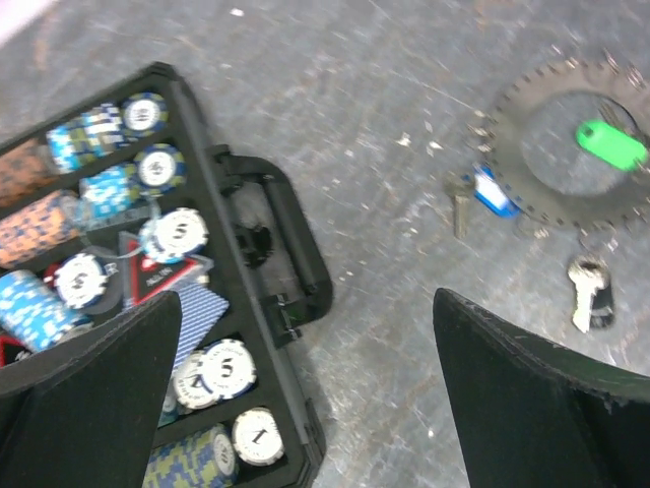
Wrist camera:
What would the green key at [600, 139] measure tip to tip?
[A] 5 centimeters
[B] 10 centimeters
Answer: [A] 5 centimeters
How far does the camera sit from the green key at [600, 139]?
[A] 188 centimeters
[B] 33 centimeters
[C] 105 centimeters
[D] 59 centimeters
Answer: [B] 33 centimeters
